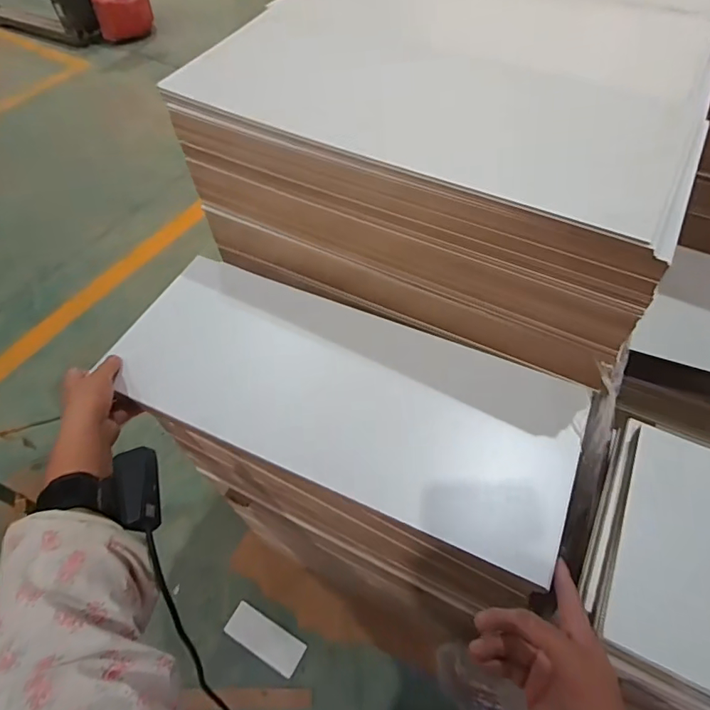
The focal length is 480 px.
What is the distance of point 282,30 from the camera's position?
63.0cm

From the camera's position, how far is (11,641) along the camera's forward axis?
1.015 ft

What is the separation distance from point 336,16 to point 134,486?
64.3 centimetres

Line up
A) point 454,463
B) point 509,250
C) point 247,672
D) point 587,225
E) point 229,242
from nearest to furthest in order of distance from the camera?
point 587,225
point 509,250
point 454,463
point 229,242
point 247,672

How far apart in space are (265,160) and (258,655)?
3.988 feet

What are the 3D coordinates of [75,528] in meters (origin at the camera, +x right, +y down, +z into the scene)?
(-0.215, 0.133, 0.369)

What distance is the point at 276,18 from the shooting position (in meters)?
0.635

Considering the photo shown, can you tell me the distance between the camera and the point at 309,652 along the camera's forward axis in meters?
1.226

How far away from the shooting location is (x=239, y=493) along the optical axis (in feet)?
2.606

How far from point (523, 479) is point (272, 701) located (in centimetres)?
102.9

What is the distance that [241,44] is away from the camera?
0.606 metres

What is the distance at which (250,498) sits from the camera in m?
0.791

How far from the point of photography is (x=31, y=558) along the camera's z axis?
13.76 inches

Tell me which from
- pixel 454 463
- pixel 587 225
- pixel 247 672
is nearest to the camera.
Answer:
pixel 587 225

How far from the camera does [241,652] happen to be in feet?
4.036

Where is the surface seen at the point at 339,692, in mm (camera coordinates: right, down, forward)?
(-38, 838, 1191)

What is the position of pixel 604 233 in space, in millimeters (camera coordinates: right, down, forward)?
(206, -100, 397)

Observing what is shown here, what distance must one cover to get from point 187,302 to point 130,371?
110 millimetres

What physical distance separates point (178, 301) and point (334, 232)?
219mm

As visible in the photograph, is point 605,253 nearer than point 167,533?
Yes

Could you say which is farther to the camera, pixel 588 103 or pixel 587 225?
pixel 588 103

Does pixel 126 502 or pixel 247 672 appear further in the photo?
pixel 247 672

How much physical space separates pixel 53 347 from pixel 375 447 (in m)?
1.654
